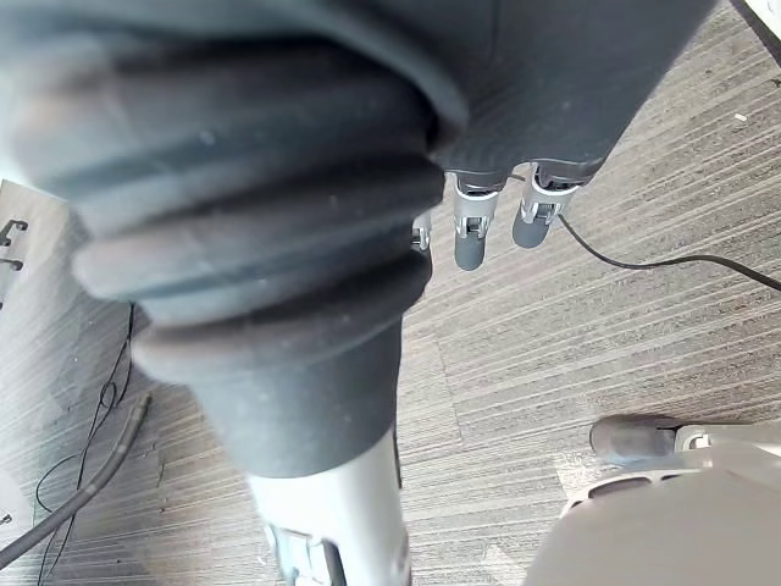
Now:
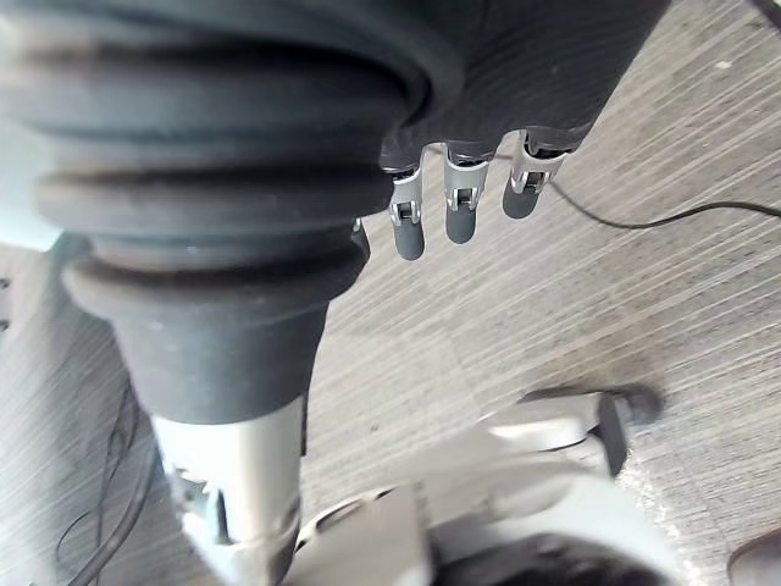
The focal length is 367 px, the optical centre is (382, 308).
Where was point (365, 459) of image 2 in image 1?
hidden
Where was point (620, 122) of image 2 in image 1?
[635, 159]
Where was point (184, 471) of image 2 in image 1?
moved
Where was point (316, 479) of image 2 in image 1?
hidden
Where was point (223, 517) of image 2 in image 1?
moved
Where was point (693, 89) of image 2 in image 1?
[712, 137]
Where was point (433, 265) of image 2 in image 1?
hidden
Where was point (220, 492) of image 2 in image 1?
moved
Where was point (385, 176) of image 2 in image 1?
on the gripper
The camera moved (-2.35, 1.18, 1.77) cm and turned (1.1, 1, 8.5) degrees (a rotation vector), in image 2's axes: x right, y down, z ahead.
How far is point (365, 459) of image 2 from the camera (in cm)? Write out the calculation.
In image 1: hidden, so can't triangulate
Depth ≈ 76.2 cm
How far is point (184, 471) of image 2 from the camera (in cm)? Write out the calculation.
In image 1: it moved, so can't triangulate
Depth ≈ 8.4 cm
